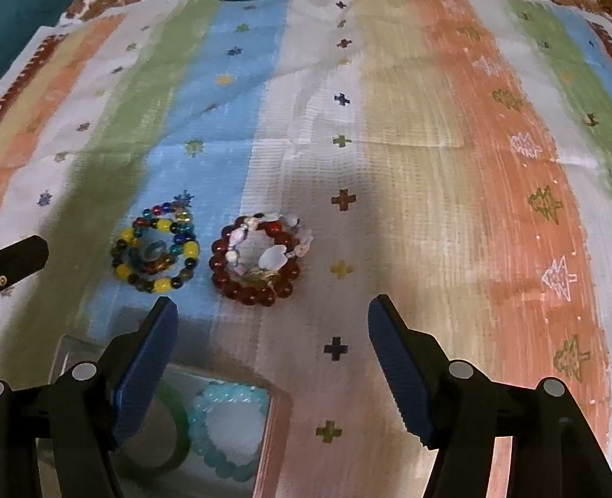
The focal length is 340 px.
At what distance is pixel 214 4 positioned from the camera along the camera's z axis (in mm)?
450

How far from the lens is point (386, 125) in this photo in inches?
11.58

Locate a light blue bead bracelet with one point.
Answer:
[218,457]

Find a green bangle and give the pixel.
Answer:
[182, 435]

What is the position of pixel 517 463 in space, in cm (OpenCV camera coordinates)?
(5.5, 5.6, 6.3)

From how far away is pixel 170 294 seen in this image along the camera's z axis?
0.808 feet

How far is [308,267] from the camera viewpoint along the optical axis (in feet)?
0.805

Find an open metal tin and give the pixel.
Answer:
[265,457]

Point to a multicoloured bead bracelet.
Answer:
(157, 255)

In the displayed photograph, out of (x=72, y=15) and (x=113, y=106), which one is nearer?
(x=113, y=106)

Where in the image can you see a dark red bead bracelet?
[260, 264]

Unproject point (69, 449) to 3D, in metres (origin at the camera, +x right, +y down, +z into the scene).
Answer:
(-0.045, 0.041, 0.047)

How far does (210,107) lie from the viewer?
33.1cm

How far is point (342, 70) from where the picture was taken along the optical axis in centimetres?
33.0

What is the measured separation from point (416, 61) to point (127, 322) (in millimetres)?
394

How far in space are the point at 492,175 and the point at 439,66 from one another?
16.0 cm

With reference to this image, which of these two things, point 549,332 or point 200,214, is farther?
point 200,214

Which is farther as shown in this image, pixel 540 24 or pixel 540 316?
pixel 540 24

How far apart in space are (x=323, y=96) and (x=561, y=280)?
0.909ft

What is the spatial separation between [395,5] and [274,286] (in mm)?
442

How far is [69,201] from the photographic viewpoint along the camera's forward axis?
0.296 metres

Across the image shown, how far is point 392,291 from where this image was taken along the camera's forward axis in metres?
0.231
